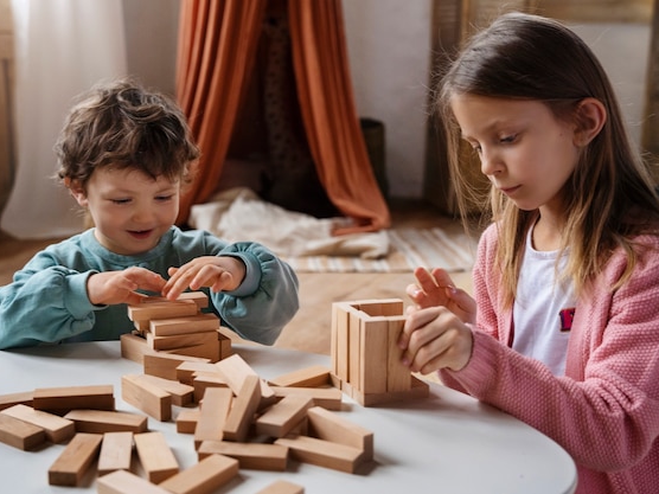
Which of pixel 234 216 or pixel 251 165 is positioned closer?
pixel 234 216

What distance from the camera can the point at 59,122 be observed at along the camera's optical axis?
11.9 ft

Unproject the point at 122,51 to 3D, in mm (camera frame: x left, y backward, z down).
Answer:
(905, -3759, -856)

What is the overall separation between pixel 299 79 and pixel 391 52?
97 cm

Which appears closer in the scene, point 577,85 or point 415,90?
point 577,85

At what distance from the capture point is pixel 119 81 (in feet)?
4.81

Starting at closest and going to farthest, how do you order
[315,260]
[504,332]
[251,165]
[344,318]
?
[344,318] → [504,332] → [315,260] → [251,165]

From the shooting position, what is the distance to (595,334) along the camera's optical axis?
105 centimetres

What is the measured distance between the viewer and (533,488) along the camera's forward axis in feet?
2.45

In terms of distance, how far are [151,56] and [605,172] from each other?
12.1 feet

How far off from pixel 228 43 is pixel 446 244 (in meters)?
1.26

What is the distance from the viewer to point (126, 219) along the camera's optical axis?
4.30ft

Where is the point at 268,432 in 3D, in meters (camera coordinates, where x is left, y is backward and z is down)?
(0.06, -0.82, 0.18)

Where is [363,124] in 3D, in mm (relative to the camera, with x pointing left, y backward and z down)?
(-175, -4479, -634)

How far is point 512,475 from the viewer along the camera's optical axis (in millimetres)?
770

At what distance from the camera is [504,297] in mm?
1249

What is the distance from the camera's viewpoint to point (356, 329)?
3.07ft

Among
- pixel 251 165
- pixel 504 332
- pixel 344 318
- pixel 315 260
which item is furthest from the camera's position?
pixel 251 165

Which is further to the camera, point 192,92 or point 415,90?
point 415,90

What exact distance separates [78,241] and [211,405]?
24.6 inches

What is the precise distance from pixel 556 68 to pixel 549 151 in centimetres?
10

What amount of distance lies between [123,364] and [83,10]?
289cm

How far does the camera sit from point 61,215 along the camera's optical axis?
3.70 m
